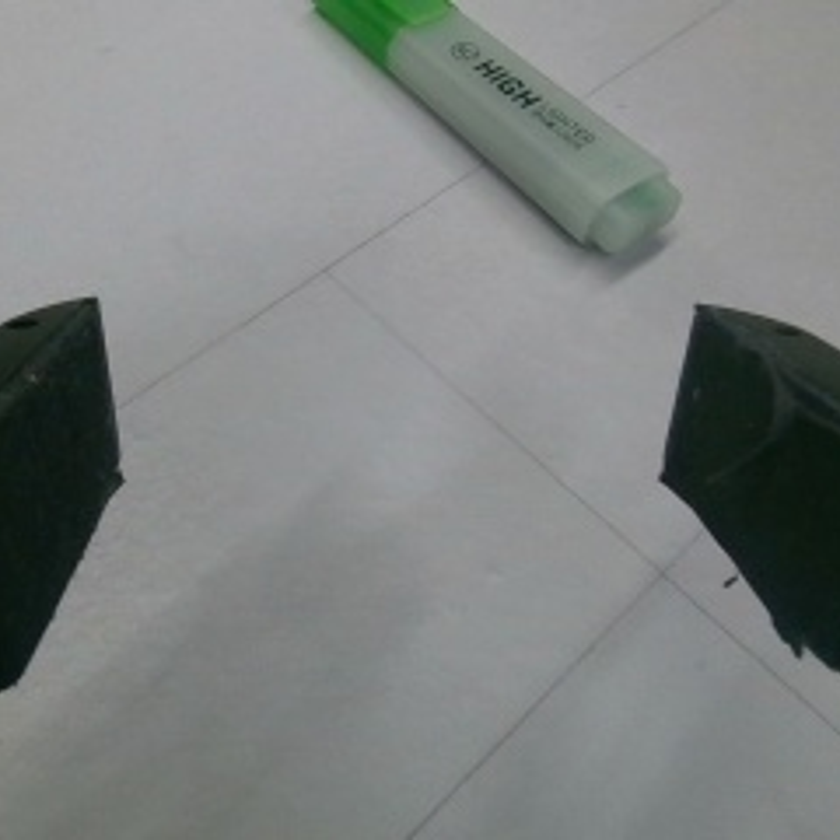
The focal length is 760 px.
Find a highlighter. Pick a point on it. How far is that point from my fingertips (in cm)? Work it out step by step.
Where the fingertips would meet: pixel (376, 387), depth ≈ 10.8 cm
Highlighter: pixel (512, 110), depth ≈ 17.4 cm
Ahead = object depth - fingertip depth = 17.4 - 10.8 = 6.6 cm
Right of the fingertips ≈ 3.4 cm
Down from the fingertips ≈ -6.7 cm
Straight-line distance = √(ahead² + right² + down²) = √(6.6² + 3.4² + (-6.7)²) = 10.0 cm
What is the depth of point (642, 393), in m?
0.15
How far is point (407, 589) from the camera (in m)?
0.13
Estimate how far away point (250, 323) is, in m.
0.16
